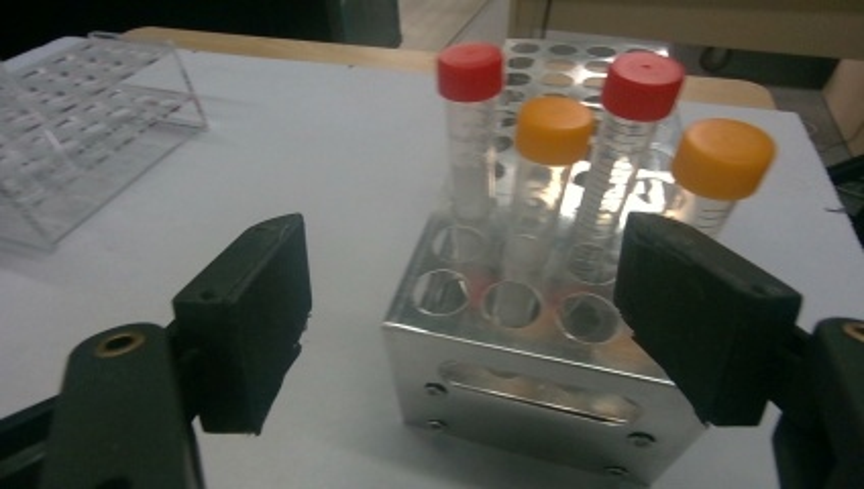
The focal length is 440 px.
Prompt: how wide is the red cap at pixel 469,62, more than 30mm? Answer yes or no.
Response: no

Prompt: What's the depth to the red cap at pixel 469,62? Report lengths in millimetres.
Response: Seen from the camera, the red cap at pixel 469,62 lies at a depth of 131mm.

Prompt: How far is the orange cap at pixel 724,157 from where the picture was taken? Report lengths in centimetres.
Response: The orange cap at pixel 724,157 lies at roughly 10.4cm from the camera.

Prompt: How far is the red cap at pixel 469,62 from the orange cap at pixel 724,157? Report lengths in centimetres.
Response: The orange cap at pixel 724,157 lies at a distance from the red cap at pixel 469,62 of about 7.2cm.

